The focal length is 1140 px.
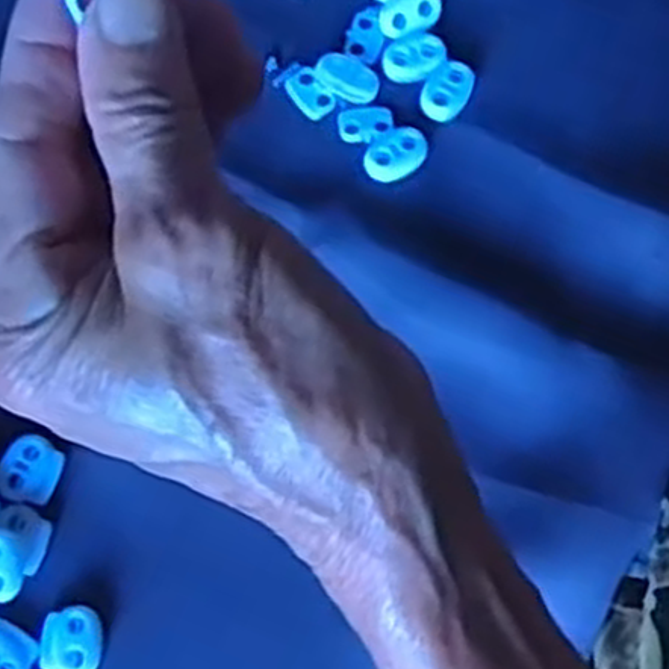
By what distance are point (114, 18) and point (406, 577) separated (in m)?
0.117

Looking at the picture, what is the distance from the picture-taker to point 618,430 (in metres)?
0.359

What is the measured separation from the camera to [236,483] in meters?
0.209

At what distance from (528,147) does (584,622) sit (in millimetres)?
161

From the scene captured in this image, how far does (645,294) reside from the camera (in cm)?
37.5

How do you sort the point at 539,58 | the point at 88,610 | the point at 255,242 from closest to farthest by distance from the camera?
1. the point at 255,242
2. the point at 88,610
3. the point at 539,58

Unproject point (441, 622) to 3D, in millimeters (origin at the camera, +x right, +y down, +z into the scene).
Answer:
(21, 56, 218)

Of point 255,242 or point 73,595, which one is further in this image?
point 73,595

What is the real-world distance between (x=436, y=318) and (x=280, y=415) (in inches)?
6.98

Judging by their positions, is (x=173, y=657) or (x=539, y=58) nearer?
(x=173, y=657)

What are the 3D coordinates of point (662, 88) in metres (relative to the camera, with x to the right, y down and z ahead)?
(0.115, -0.086, 0.400)

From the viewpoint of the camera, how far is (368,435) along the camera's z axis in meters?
0.209

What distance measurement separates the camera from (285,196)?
39.1 centimetres

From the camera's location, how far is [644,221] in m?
0.381

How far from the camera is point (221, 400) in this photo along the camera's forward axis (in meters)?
0.204

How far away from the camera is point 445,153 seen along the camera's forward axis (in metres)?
0.392

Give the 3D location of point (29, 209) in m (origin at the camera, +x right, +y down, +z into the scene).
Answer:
(-0.055, -0.023, 0.212)

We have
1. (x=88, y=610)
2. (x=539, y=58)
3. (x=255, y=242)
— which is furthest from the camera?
(x=539, y=58)

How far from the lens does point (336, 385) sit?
20.5cm

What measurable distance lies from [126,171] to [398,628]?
10.1 cm

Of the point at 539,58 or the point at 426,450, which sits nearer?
the point at 426,450

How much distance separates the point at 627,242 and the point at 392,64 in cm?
10.2

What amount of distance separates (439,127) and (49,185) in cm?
20.5
